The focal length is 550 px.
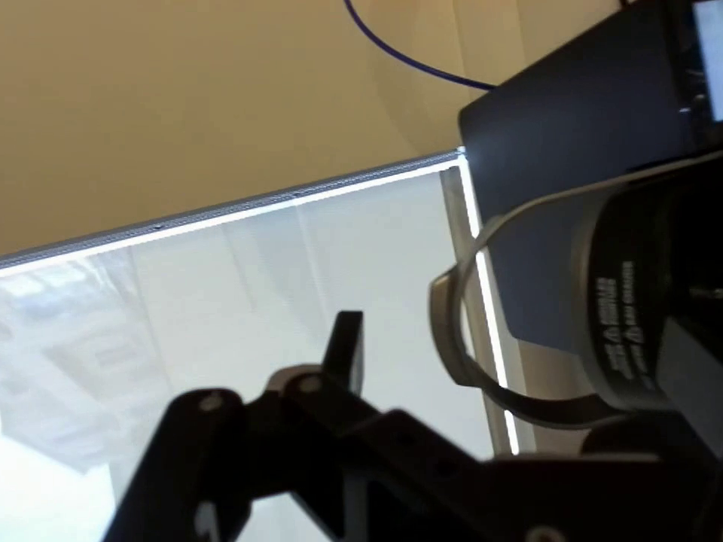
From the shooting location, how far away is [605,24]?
279 mm

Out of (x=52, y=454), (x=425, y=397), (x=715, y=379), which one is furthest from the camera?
(x=425, y=397)

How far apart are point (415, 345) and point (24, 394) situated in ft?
1.948

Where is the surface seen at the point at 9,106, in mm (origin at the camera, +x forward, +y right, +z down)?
(754, -451, -212)

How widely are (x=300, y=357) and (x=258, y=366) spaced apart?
0.067 m

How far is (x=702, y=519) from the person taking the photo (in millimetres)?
69

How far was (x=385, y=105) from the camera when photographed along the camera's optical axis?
33.56 inches

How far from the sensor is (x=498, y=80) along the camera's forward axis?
88.6 centimetres

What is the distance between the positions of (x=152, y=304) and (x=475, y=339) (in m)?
0.527

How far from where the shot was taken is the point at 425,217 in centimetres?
93.6

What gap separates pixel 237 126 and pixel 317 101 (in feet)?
0.399

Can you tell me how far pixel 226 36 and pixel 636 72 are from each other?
2.168 feet

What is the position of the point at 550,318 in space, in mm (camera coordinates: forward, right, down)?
(406, 142, 36)

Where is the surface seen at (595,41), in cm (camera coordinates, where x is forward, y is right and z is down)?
(28.8, 12.5, -12.3)

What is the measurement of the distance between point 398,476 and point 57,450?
3.040 ft

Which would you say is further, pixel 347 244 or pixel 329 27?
pixel 347 244

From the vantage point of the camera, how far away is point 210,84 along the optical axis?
2.614ft

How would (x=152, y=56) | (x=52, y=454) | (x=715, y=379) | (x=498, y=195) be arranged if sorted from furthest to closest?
(x=52, y=454), (x=152, y=56), (x=498, y=195), (x=715, y=379)

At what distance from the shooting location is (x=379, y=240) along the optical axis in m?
0.922

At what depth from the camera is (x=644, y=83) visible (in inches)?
10.40

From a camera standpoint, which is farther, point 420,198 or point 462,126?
point 420,198

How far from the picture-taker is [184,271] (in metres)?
0.859

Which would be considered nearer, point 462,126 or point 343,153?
point 462,126
